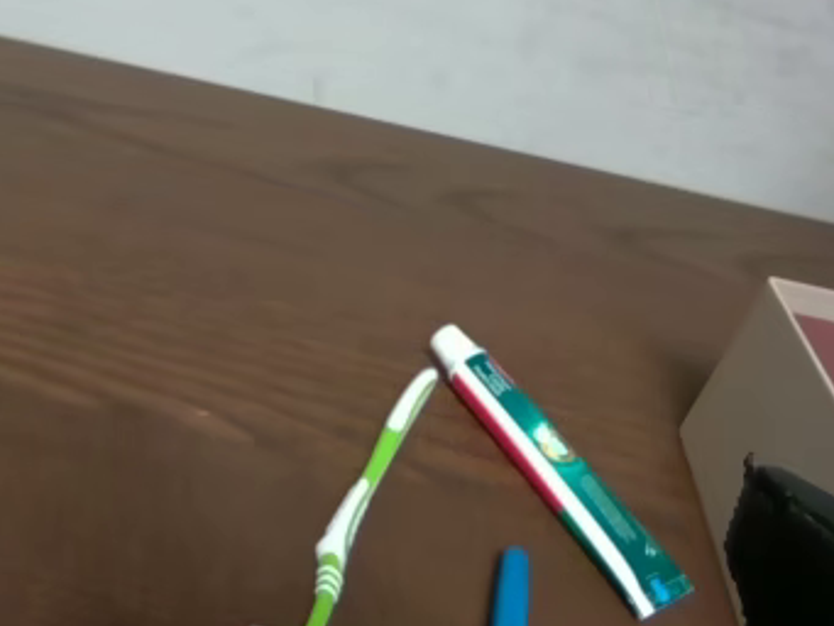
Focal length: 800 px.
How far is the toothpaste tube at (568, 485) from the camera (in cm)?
32.5
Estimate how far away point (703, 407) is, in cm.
35.9
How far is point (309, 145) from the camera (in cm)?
56.2
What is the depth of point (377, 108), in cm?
62.0
